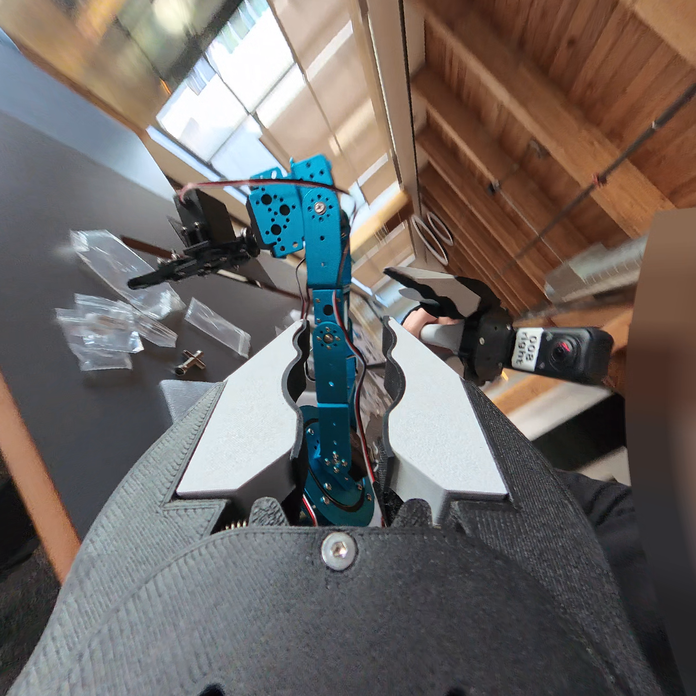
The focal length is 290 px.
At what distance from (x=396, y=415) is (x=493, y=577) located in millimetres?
40

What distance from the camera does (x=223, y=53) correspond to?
2.893m

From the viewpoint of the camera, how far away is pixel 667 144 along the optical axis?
7.094ft

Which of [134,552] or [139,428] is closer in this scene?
[134,552]

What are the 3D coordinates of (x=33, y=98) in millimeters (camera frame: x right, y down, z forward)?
(-1171, -929, 1086)

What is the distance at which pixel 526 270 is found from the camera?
15.953 ft

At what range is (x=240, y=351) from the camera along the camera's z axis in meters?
0.406

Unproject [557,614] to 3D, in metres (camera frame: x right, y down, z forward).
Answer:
(0.031, 0.039, 0.043)

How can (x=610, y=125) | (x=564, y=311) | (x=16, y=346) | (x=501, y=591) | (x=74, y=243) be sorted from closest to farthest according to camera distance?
1. (x=501, y=591)
2. (x=16, y=346)
3. (x=74, y=243)
4. (x=610, y=125)
5. (x=564, y=311)

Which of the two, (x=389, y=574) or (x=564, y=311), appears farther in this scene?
(x=564, y=311)

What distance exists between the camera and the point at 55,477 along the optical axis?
17.2cm

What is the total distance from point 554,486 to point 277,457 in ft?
0.205

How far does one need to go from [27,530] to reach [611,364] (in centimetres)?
518.2

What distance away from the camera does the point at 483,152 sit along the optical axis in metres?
3.899

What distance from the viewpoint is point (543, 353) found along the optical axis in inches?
10.11

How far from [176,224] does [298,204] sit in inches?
15.53

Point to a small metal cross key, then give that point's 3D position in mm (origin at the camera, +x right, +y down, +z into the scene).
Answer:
[191,362], at (-166, 16, 310)

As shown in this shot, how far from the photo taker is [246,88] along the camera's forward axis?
3.279 meters
